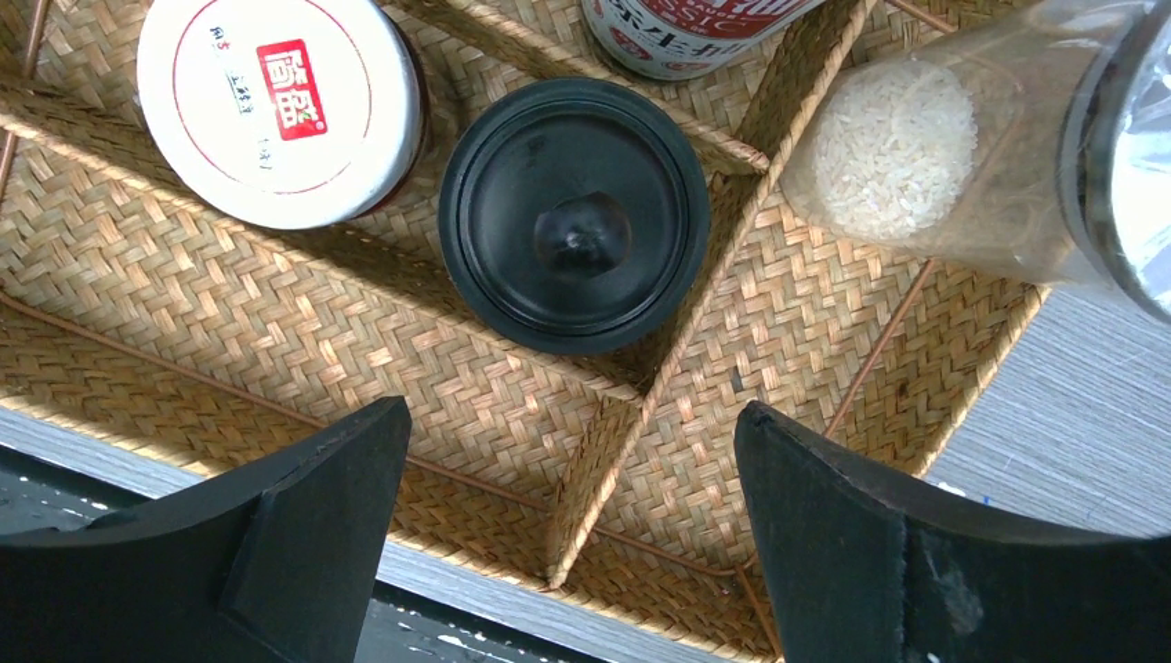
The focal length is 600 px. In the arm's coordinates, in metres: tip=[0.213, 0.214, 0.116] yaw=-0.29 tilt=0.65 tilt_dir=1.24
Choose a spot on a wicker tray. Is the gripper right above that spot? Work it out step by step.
Wicker tray: pixel (205, 332)
Where the gripper would land: (563, 363)
Error right in the image ≈ -0.148 m
Error up in the image ≈ -0.001 m
Image right, in the arm's axes = (cos(yaw), sin(yaw)) = (cos(-0.29), sin(-0.29)) = (0.958, -0.286)
Image up, in the arm's axes = (-sin(yaw), cos(yaw)) = (0.286, 0.958)
Move = error right · image right + error up · image up = -0.148 · (0.958, -0.286) + (-0.001) · (0.286, 0.958) = (-0.142, 0.041) m
Target = tip + move = (0.213, 0.214) + (-0.142, 0.041) = (0.071, 0.255) m
Length of the move = √((-0.142)² + 0.041²) = 0.148 m
Lined up (within 0.02 m)? 0.148 ≥ 0.02, so no
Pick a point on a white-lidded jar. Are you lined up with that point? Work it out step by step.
White-lidded jar: pixel (282, 95)
Where the gripper would land: (563, 363)
Error right in the image ≈ -0.064 m
Error up in the image ≈ 0.075 m
Image right, in the arm's axes = (cos(yaw), sin(yaw)) = (cos(-0.29), sin(-0.29)) = (0.958, -0.286)
Image up, in the arm's axes = (-sin(yaw), cos(yaw)) = (0.286, 0.958)
Move = error right · image right + error up · image up = -0.064 · (0.958, -0.286) + 0.075 · (0.286, 0.958) = (-0.040, 0.090) m
Target = tip + move = (0.213, 0.214) + (-0.040, 0.090) = (0.173, 0.304) m
Length of the move = √((-0.040)² + 0.090²) = 0.098 m
Lined up (within 0.02 m)? 0.098 ≥ 0.02, so no
